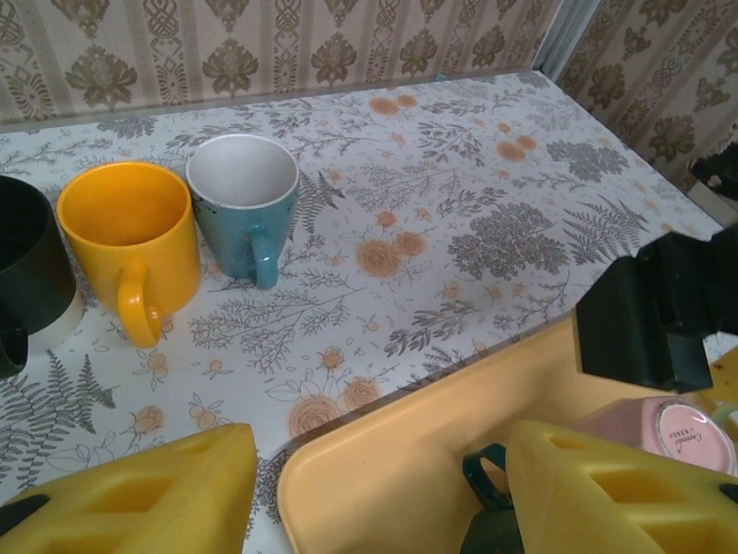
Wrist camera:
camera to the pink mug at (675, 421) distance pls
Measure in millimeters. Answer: 262 mm
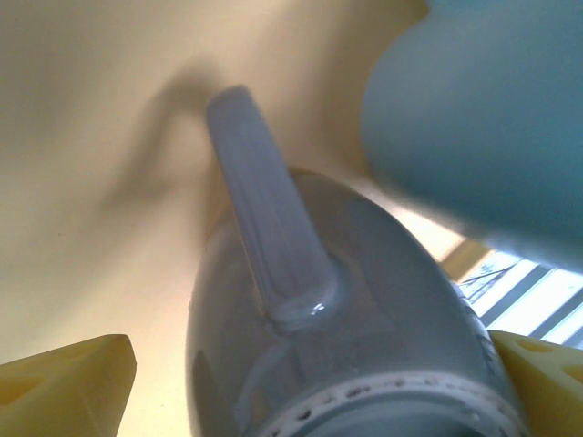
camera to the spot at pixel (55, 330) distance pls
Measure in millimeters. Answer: 147 mm
